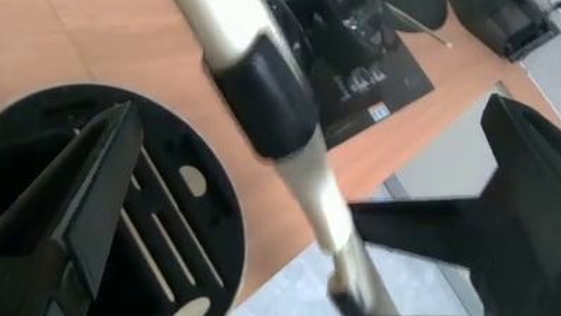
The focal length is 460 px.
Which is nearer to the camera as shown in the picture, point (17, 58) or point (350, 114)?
point (17, 58)

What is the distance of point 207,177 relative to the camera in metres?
0.241

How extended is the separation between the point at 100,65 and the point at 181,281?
33.5 centimetres

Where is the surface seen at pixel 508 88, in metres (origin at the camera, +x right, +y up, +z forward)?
(0.766, 0.236, 1.508)

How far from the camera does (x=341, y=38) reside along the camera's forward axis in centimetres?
80.2

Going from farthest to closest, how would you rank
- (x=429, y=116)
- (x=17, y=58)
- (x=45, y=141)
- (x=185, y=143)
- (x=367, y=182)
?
(x=429, y=116)
(x=367, y=182)
(x=17, y=58)
(x=185, y=143)
(x=45, y=141)

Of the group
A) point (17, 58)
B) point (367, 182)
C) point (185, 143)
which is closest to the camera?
point (185, 143)

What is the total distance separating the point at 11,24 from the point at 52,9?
0.053 m

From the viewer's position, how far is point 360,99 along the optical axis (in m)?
0.832

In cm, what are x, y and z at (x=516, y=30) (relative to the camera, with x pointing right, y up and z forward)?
(82.7, 44.7, 155.6)

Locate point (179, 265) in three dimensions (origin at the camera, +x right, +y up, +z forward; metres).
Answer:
(-0.045, -0.048, 0.209)

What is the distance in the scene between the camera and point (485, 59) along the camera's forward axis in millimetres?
1493

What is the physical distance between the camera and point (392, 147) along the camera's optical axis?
2.719 feet

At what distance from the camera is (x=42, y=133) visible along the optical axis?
0.184 m

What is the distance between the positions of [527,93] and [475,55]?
37.4cm

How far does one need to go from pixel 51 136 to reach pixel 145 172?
45mm

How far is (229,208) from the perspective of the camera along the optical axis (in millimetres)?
242

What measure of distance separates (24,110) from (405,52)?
3.238ft

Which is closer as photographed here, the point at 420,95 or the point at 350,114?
the point at 350,114

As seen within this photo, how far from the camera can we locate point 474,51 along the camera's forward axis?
4.751ft

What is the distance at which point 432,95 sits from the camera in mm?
1055
